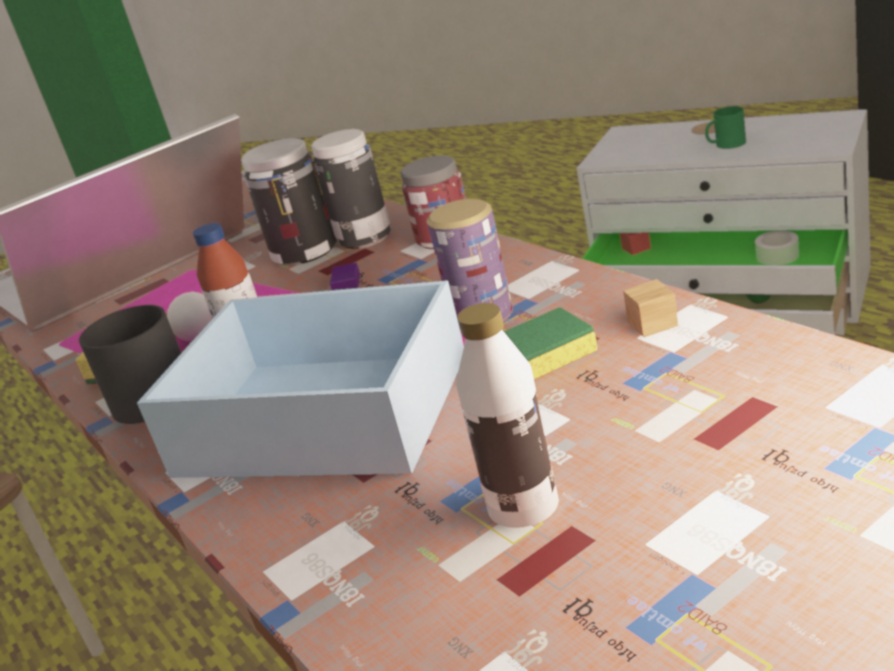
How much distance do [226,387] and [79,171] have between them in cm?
262.7

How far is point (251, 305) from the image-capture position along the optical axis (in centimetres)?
102.2

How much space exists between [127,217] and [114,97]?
5.053 feet

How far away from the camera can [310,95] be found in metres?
5.270

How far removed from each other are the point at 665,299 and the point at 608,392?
0.389 feet

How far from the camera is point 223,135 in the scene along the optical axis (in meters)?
1.300

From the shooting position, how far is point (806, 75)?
415.3 cm

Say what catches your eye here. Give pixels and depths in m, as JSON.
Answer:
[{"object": "bin", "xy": [309, 361], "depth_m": 1.040}, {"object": "laptop", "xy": [119, 224], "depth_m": 1.278}]

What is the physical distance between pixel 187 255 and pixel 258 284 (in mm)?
193

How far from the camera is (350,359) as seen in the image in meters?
1.025

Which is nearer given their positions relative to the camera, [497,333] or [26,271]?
[497,333]

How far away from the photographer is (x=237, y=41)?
208.41 inches

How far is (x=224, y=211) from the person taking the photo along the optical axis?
1.398m

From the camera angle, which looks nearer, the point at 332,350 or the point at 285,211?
the point at 332,350

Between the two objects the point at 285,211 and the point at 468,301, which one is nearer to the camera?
the point at 468,301

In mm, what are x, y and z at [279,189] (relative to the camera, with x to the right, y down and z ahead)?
(-208, -181, 1244)

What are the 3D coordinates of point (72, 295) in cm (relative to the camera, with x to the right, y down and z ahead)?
(-48.8, -5.2, 130.4)

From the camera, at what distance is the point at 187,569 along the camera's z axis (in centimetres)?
233.7
